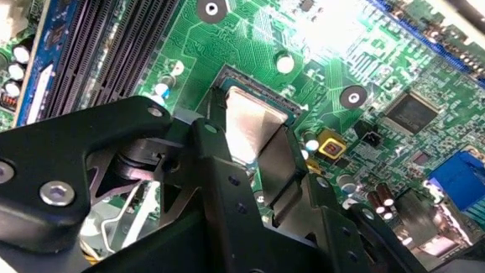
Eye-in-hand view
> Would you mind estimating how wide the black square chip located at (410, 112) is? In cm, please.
1.8cm, roughly.
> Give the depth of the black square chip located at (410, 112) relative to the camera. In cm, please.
The depth is 15.6cm.
